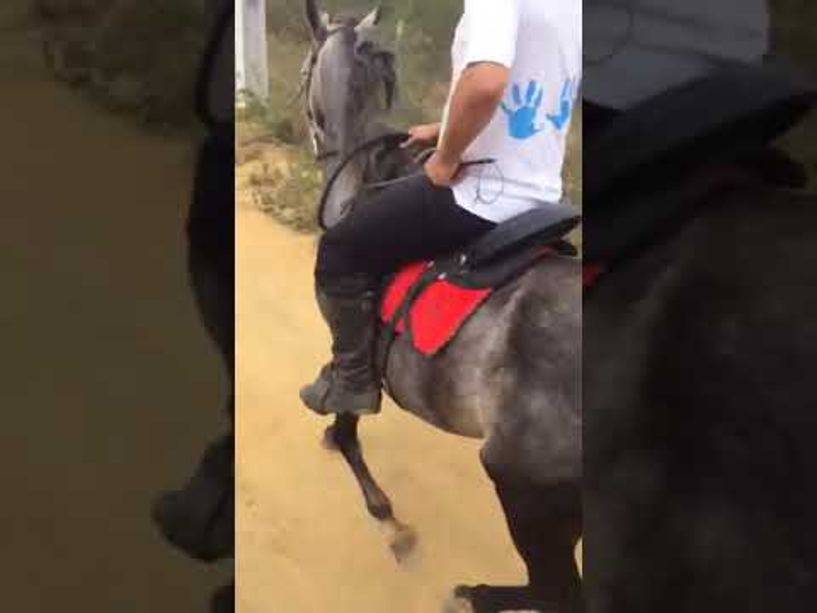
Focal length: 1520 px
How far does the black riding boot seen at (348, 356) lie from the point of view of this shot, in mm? 4670 millimetres
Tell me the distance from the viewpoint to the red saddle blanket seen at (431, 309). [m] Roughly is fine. 4.66 metres
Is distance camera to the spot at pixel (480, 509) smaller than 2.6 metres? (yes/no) no
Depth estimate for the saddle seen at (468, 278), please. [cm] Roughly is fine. 464 centimetres
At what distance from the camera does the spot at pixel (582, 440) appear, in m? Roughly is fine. 4.74 metres
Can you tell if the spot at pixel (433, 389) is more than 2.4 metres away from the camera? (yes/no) yes
